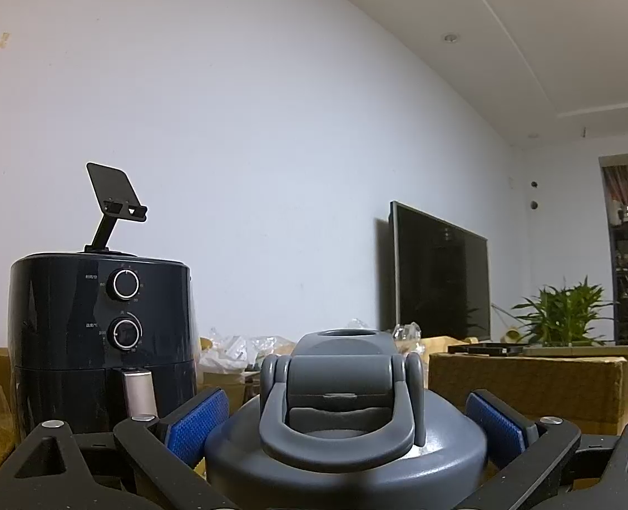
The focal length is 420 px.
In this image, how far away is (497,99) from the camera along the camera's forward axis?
2418 mm

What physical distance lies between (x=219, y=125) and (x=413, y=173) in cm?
101.6

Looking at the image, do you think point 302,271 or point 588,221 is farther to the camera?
point 588,221

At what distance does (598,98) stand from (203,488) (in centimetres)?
313.2

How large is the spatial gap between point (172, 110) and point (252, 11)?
1.780ft

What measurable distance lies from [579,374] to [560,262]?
9.762ft

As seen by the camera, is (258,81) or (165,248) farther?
(258,81)

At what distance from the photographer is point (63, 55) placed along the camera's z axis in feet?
2.656

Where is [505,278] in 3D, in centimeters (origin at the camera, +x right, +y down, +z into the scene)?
(128.7, 13.7, 258.6)

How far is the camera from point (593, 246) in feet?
8.741

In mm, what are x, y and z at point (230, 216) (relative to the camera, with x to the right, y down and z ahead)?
(-235, -110, 1145)

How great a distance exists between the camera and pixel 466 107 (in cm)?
244.8

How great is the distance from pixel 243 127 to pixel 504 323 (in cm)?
208.6

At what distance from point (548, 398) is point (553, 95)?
2.674m

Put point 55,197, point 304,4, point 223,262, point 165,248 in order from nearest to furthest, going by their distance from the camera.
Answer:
point 55,197
point 165,248
point 223,262
point 304,4

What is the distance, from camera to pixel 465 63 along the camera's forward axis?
6.905 feet

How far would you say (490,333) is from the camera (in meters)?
2.110

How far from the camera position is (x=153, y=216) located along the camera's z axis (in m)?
0.978

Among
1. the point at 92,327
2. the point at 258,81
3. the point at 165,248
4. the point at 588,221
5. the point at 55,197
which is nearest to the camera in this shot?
the point at 92,327

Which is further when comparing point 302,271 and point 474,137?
point 474,137

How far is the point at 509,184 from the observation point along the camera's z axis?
284.8 cm

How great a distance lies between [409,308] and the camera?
1578mm

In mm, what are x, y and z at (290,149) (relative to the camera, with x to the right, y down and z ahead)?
(-79, -348, 1333)
